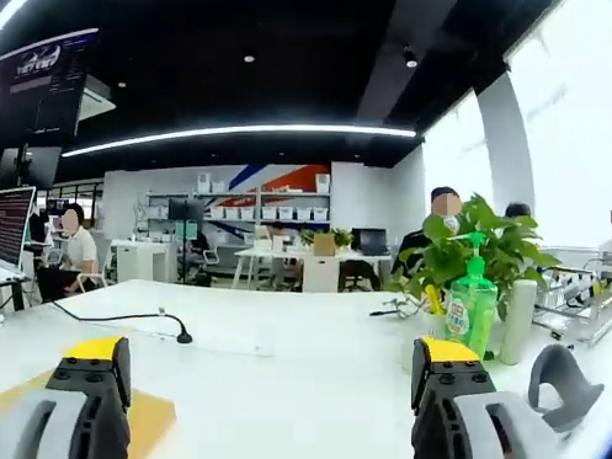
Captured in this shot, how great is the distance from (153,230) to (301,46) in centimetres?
459.9

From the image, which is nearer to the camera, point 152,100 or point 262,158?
point 152,100

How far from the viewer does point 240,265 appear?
120.31 inches

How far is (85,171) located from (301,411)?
22.529 ft

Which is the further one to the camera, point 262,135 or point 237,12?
point 262,135

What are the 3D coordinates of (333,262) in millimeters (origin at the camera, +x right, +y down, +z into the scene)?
(300, 363, 2833)

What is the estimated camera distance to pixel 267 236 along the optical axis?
10.835 feet

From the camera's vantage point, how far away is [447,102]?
2.801 metres

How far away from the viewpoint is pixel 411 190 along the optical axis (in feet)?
14.431

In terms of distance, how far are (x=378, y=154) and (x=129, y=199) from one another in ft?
18.319

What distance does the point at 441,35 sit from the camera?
5.812 feet

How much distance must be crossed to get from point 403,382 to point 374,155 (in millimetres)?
5359

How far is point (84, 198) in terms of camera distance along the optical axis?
4424 millimetres

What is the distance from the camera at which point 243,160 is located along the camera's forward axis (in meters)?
5.388

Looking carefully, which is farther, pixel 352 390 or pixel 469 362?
pixel 352 390

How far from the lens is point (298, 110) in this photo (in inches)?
143.45

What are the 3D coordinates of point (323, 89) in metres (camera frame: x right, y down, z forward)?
(0.274, -1.848, 3.086)

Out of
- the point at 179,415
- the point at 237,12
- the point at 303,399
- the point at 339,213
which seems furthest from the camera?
the point at 339,213

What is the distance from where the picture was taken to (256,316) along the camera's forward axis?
0.747m

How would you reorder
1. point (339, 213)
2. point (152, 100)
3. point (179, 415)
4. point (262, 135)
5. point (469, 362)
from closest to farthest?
point (469, 362) < point (179, 415) < point (152, 100) < point (262, 135) < point (339, 213)

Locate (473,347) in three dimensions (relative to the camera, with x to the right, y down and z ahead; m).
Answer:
(0.281, 0.191, 0.329)

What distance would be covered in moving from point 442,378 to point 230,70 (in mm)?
3280

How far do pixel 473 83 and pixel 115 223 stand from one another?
22.905 ft
